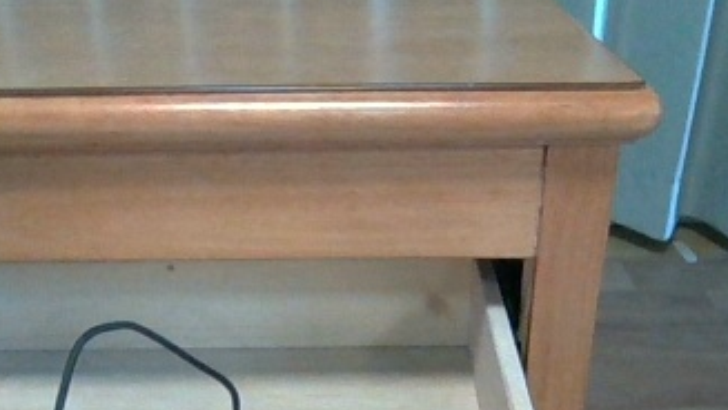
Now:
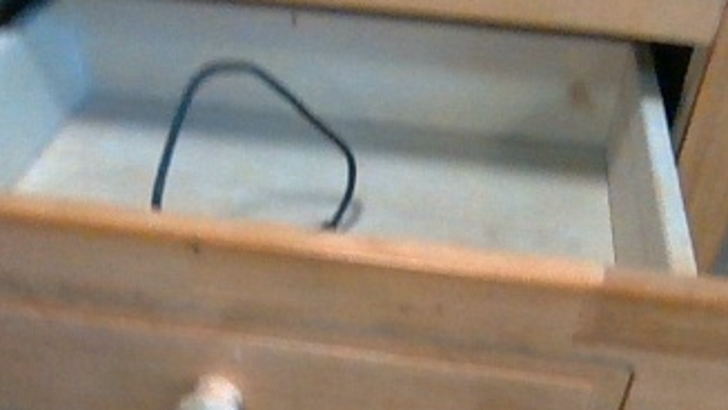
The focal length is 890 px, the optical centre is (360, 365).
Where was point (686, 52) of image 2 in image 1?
[519, 263]
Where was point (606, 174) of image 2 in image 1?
[471, 372]
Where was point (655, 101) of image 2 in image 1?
[498, 308]
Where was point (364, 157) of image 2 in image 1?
[247, 382]
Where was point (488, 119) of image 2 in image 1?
[359, 333]
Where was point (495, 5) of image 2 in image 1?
[343, 246]
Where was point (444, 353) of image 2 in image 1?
out of view
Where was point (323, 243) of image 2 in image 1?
out of view
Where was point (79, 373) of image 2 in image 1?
out of view
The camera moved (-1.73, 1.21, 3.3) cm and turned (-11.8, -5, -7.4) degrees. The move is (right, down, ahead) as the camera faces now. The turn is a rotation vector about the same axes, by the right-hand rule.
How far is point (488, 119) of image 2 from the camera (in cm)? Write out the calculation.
Match in image 1: (359, 333)
Lens distortion: small
With the camera's turn undone = (359, 333) rotated by (11.8, 5, 7.4) degrees = (454, 151)
Shift in x = 454 - 488 = -34 px
Pixels from centre = 454 - 360 = 94 px
Depth = (focal length × move right - pixels from centre × move ahead) / shift = (890 × (-1.73) - 94 × 3.3) / (-34) = (-1539.7 - 310.2) / (-34) = -1849.9 / (-34) = 54.4 cm
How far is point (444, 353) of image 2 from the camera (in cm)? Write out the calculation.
Match in image 1: out of view, so can't triangulate
Depth by eye ≈ 30.2 cm
